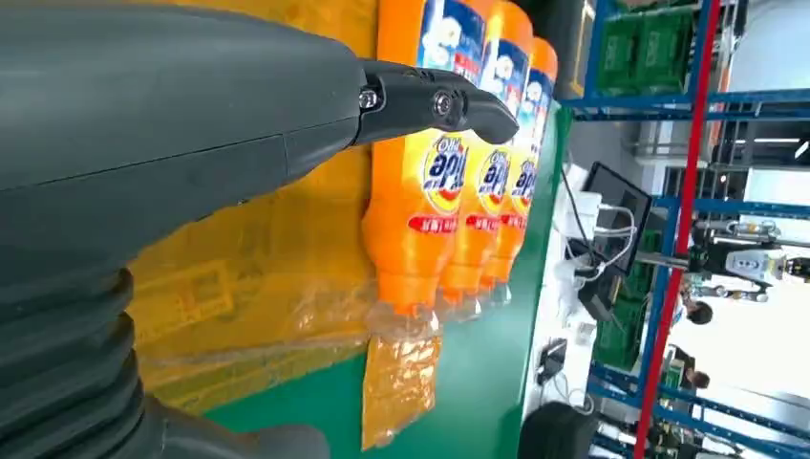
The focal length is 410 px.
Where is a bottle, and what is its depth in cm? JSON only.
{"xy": [532, 114], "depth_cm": 39.1}
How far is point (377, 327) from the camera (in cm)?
35.0
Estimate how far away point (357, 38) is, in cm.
30.2
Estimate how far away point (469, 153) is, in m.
0.32
